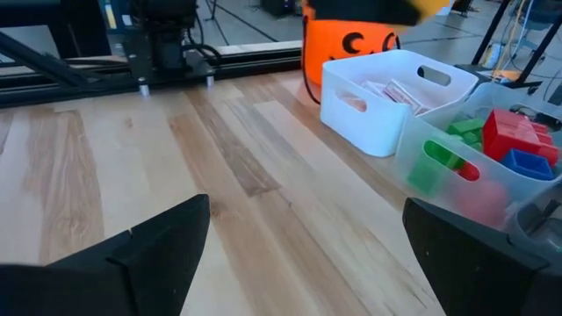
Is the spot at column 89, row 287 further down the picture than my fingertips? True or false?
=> true
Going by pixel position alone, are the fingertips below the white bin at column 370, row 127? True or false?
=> true
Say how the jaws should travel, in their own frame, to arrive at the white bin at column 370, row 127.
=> 98 mm to the right / 32 mm down / 248 mm forward
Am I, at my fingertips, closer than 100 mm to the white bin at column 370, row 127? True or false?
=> false
